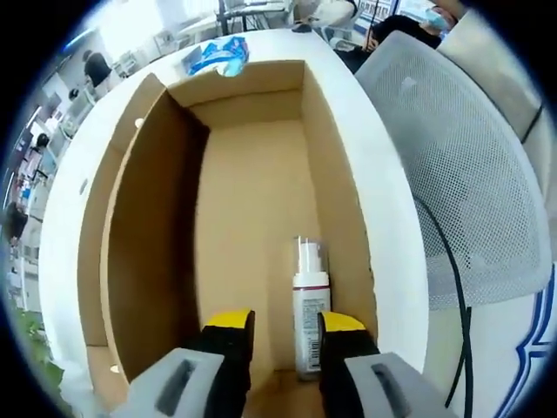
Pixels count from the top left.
**is the surface at column 174, row 166 nearer to camera compared to the small white spray bottle at pixel column 310, row 315
(yes/no)**
no

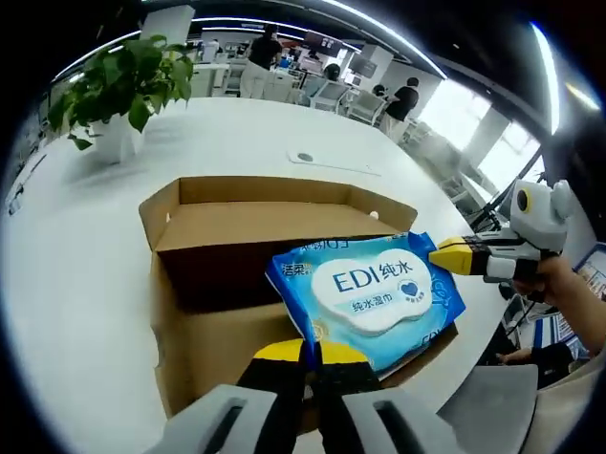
**is the box at pixel column 203, row 261 nearer to camera compared to the surface at column 339, row 306
(yes/no)**
no

